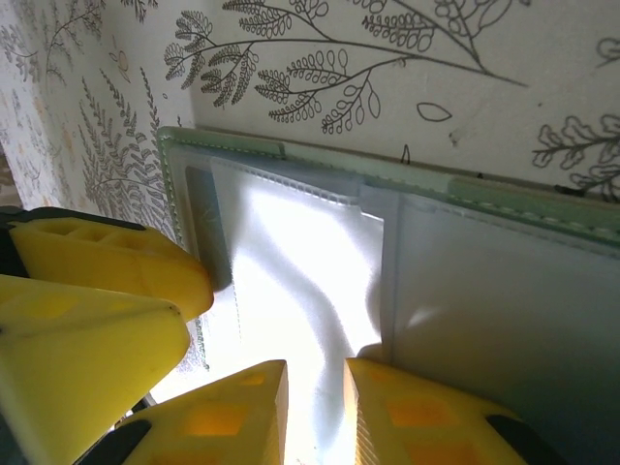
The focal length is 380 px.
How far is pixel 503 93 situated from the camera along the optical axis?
0.057 meters

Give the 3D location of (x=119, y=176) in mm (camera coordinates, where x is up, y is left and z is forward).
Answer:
(28, 98, 191)

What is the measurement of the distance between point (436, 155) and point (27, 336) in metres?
0.084

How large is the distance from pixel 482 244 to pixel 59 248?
0.119 metres

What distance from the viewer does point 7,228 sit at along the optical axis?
0.378 feet

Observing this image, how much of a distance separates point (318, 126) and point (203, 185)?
54 millimetres

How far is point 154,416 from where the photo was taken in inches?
2.55

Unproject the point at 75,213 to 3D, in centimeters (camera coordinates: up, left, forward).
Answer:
(0.7, 8.6, 13.6)

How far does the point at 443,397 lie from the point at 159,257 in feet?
0.297

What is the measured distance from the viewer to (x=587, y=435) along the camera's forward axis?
0.061m

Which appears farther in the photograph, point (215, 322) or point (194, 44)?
point (215, 322)

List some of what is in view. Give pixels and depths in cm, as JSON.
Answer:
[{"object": "bright white sleeve leaf", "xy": [300, 271], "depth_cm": 10.1}]

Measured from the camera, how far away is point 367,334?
0.296 ft

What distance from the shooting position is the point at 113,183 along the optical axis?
201 millimetres

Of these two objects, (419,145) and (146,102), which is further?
(146,102)

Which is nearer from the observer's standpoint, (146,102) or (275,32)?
(275,32)

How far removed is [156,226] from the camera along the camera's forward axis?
175mm

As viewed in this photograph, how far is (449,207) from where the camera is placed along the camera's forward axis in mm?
66
